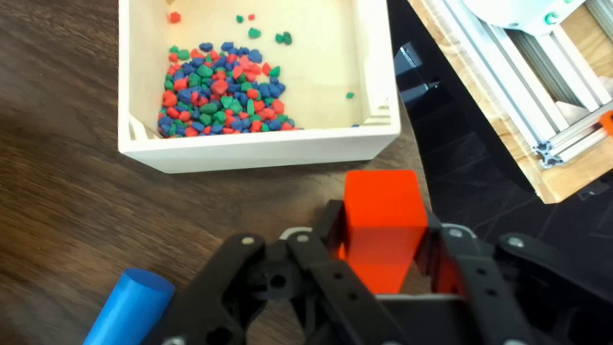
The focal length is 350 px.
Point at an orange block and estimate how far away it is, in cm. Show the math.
Location: (386, 216)
Edges: (347, 228), (423, 234)
Apparent size = √((423 - 347)² + (234 - 228)²) = 76 px
True size ≈ 3.2 cm
Distance from the camera = focal length × true size / apparent size = 350 × 3.2 / 76 = 14.7 cm
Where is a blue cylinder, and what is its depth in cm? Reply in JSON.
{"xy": [141, 295], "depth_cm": 18.4}
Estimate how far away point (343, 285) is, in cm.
9.3
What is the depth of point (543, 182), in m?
0.500
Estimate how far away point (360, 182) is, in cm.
15.6
